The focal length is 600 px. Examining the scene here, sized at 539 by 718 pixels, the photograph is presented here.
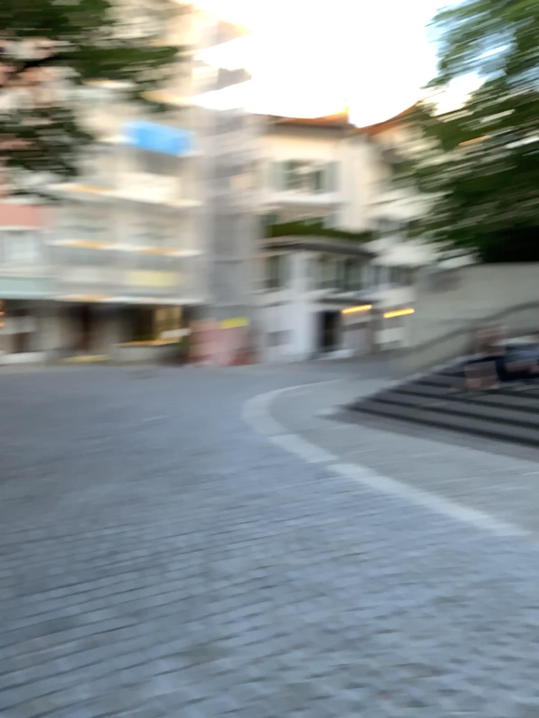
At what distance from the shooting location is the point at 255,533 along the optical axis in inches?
171

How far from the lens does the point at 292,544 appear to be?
4.15 meters

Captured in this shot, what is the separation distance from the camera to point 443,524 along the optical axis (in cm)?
477

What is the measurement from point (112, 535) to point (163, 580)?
2.85ft

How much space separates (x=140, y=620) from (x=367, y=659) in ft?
3.68

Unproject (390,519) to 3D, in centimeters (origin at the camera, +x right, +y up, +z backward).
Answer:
(97, -134, -481)

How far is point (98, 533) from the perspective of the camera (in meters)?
4.24

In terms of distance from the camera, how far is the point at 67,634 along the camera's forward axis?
283cm

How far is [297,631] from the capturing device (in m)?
2.93

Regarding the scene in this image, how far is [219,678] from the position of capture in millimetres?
2488

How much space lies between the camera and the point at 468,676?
261 cm

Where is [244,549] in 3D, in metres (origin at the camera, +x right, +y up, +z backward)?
(-0.16, -1.33, -4.02)

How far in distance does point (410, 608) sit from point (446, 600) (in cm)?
27

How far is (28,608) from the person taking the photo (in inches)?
122

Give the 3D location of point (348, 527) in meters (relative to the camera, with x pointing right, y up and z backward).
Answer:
(0.60, -1.33, -4.55)
